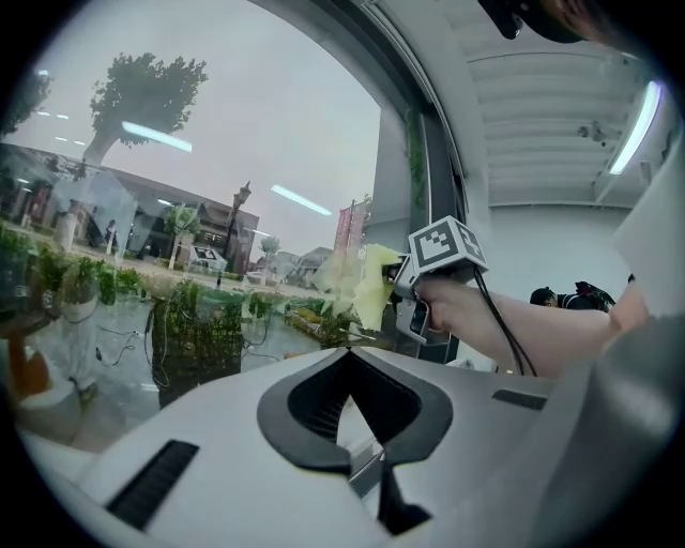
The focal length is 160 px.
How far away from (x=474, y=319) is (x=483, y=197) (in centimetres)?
188.0

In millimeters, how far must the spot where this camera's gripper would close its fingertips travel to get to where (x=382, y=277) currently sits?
199

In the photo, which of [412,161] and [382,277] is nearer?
[382,277]

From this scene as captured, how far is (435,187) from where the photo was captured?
72.2 centimetres

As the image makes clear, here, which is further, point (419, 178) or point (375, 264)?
point (419, 178)

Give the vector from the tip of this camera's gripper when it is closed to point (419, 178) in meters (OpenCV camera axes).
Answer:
(0.401, -0.561, 0.660)

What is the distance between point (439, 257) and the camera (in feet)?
0.599

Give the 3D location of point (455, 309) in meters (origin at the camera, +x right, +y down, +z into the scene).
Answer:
(0.143, 0.051, 0.181)

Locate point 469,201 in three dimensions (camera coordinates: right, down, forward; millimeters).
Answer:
(1297, -717, 1359)

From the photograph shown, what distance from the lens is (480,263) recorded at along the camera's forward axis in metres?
0.169

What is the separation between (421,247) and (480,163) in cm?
192.9

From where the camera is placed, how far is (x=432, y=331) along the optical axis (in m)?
0.207

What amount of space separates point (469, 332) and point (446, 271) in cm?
8.6

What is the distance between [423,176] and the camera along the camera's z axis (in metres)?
0.758

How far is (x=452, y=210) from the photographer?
0.677 m

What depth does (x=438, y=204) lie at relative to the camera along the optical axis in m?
0.705

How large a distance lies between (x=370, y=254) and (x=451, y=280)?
0.157m

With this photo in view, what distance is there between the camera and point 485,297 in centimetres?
15.9

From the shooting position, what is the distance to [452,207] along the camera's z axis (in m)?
0.679

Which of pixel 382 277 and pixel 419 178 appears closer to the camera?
pixel 382 277

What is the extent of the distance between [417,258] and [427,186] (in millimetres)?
760

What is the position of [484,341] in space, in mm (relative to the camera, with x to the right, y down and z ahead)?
(171, 87, 151)

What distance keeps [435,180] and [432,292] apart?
2.685 feet
